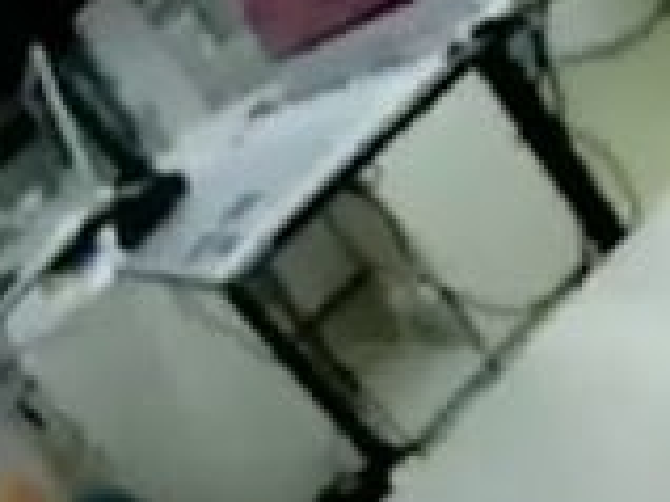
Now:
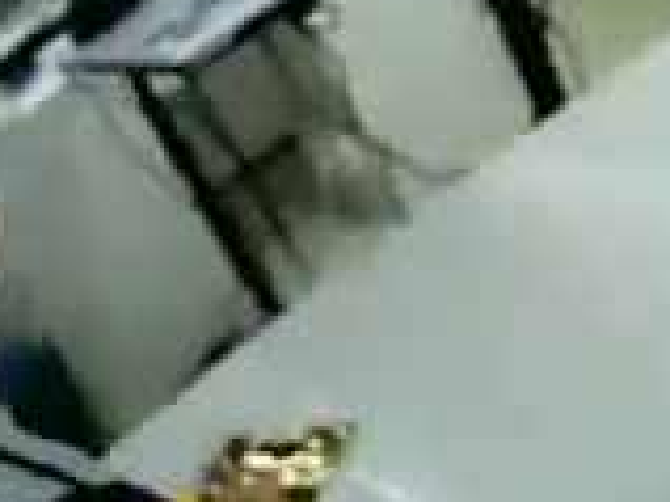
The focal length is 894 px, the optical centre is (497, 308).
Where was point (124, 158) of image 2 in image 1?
[200, 326]
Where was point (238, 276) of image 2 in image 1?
[333, 422]
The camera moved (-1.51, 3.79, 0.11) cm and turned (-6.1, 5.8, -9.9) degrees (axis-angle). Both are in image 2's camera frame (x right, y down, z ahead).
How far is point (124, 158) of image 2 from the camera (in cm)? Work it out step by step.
In image 1: (200, 326)
Lens distortion: too large to triangulate
Depth by eye ~ 164.2 cm
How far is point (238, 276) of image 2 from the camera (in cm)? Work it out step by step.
In image 1: (333, 422)
Lens distortion: too large to triangulate
Depth by eye ~ 180.7 cm
